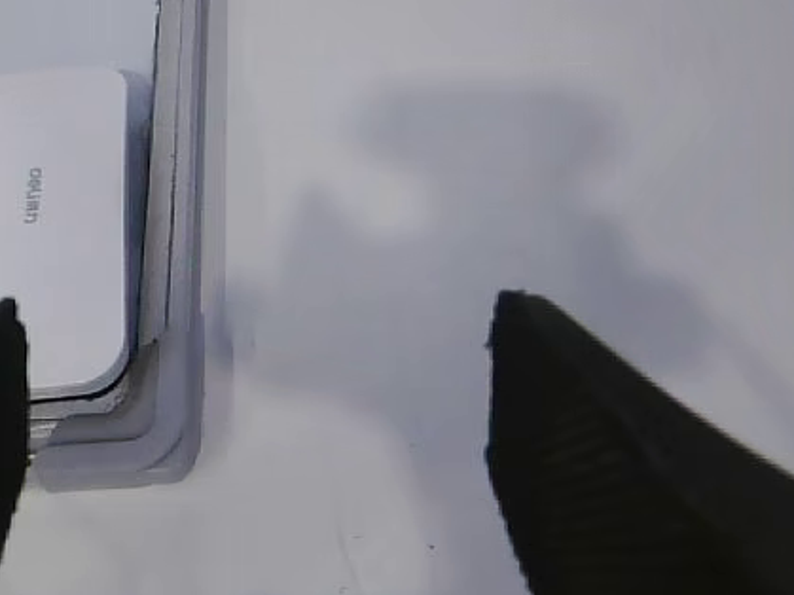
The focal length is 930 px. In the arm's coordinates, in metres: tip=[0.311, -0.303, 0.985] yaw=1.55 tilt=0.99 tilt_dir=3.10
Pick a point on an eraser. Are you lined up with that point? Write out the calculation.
Eraser: at (38, 230)
Spot straight below the gripper: (224, 587)
Error right in the image ≈ -0.066 m
Error up in the image ≈ 0.111 m
Image right, in the arm's axes = (cos(yaw), sin(yaw)) = (cos(1.55), sin(1.55)) = (0.021, 1.000)
Image up, in the arm's axes = (-sin(yaw), cos(yaw)) = (-1.000, 0.021)
Move = error right * image right + error up * image up = -0.066 * (0.021, 1.000) + 0.111 * (-1.000, 0.021) = (-0.112, -0.064) m
Target = tip + move = (0.311, -0.303) + (-0.112, -0.064) = (0.199, -0.367) m
Distance to move = sqrt((-0.112)^2 + (-0.064)^2) = 0.129 m
Lined up (within 0.02 m)? 0.129 >= 0.02, so no
